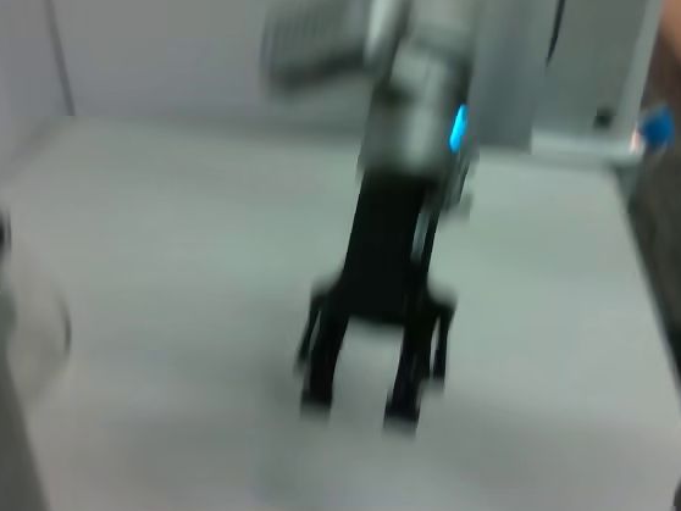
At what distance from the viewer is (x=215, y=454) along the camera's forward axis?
1.506ft

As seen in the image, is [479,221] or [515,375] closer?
[515,375]

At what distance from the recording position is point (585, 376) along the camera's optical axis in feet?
1.754

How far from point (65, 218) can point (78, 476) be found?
1.065ft

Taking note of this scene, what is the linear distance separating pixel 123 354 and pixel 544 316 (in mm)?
323

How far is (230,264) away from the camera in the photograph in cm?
64.1

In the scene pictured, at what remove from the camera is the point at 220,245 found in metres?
0.666

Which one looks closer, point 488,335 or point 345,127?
point 488,335

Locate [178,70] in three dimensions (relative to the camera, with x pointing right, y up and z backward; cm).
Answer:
(-17.3, 19.9, -79.6)

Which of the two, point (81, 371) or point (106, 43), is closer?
point (81, 371)

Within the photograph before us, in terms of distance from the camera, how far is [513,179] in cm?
79.0

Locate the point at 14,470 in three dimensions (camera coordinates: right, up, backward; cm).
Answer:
(-12.3, -8.1, -27.9)

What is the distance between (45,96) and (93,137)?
0.269ft

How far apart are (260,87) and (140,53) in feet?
0.428

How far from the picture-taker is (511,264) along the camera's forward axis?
2.142 ft

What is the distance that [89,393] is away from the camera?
502mm

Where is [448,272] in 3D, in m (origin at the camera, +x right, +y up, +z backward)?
(0.092, -0.015, -0.639)

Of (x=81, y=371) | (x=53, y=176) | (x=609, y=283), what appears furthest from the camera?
(x=53, y=176)

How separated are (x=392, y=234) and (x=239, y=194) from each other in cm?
40.5

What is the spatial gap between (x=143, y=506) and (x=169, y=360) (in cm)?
12.8

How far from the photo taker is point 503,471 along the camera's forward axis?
17.92 inches

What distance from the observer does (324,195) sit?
2.458 ft

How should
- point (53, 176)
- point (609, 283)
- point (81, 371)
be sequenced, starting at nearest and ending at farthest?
point (81, 371) < point (609, 283) < point (53, 176)
